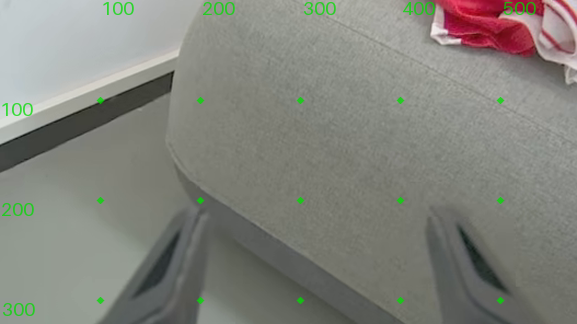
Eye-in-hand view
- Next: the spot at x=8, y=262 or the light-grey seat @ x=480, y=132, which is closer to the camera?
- the light-grey seat @ x=480, y=132
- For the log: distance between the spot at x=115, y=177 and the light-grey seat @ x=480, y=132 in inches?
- about 18.9 inches
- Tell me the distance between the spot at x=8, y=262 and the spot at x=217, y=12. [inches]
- about 13.5 inches
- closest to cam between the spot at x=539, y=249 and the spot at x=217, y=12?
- the spot at x=539, y=249
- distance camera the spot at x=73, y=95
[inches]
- about 27.5 inches
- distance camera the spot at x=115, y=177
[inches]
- about 27.6 inches
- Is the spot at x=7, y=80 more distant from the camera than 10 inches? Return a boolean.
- true
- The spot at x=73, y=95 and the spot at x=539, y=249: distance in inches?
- about 22.8 inches
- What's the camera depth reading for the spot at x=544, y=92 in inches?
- about 16.0 inches
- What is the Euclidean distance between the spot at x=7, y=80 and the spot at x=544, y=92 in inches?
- about 21.8 inches
